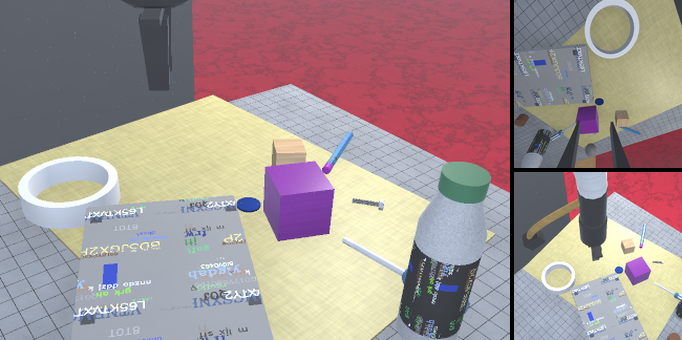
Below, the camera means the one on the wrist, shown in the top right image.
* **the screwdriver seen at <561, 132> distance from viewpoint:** 34.6 cm
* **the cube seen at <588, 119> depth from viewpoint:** 26.4 cm
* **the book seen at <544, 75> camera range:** 22.9 cm
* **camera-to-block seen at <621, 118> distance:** 28.9 cm
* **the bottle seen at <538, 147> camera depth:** 28.7 cm
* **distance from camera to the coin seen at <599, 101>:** 29.5 cm
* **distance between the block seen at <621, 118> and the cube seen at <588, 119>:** 9.1 cm
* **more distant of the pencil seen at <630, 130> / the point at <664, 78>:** the pencil seen at <630, 130>
